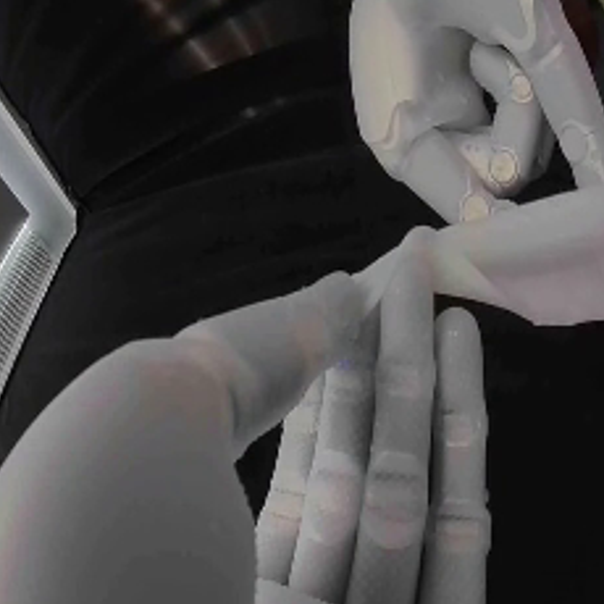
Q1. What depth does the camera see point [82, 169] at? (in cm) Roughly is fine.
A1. Looks like 135 centimetres.

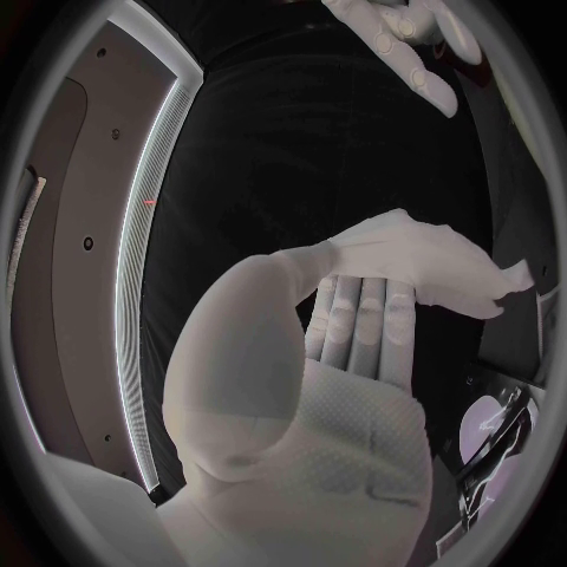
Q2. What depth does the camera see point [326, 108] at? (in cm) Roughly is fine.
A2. Looks like 52 centimetres.

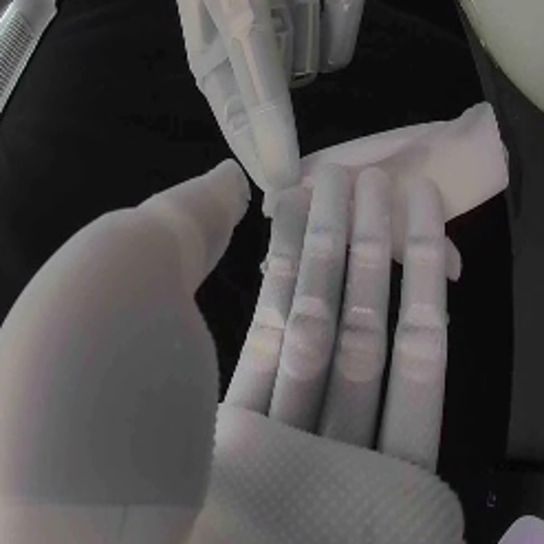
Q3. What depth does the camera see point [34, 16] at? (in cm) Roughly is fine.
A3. Looks like 92 centimetres.

